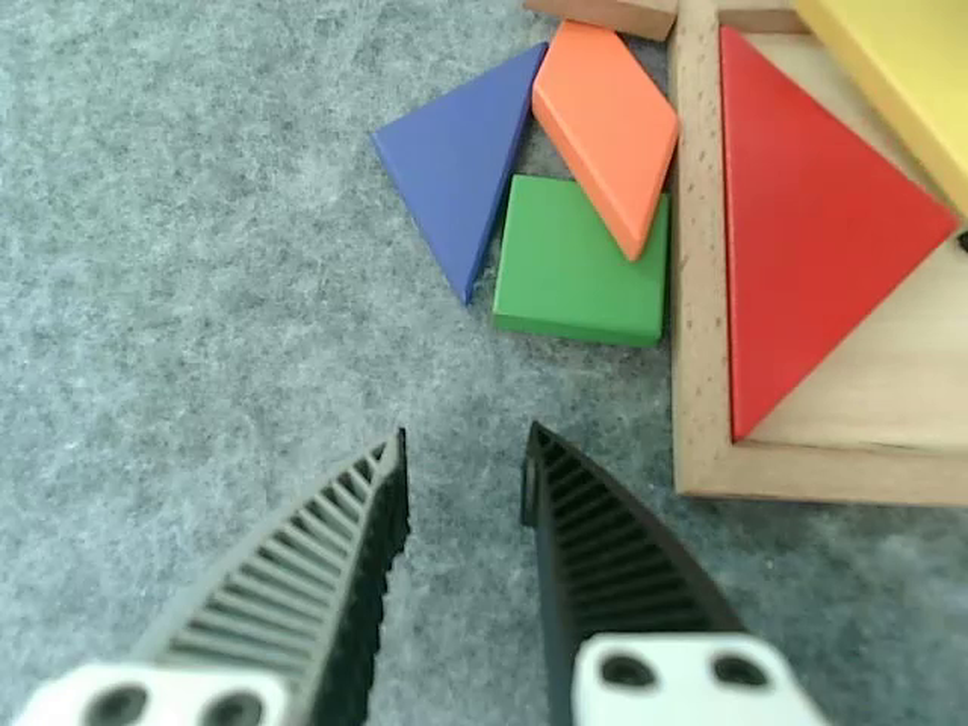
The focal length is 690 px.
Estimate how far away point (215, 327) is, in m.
0.15
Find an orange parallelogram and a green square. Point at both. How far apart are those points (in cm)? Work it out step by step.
Orange parallelogram: pixel (608, 127), depth ≈ 14.6 cm
Green square: pixel (578, 273), depth ≈ 14.1 cm
Offset in the image plane ≈ 3.2 cm
Depth offset = 14.6 - 14.1 = 0.5 cm
Straight-line distance = √(offset in the image plane² + depth offset²) = √(3.2² + 0.5²) = 3.2 cm
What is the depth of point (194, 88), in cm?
16.3
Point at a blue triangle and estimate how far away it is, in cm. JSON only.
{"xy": [456, 168], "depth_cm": 15.0}
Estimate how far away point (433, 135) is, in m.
0.15
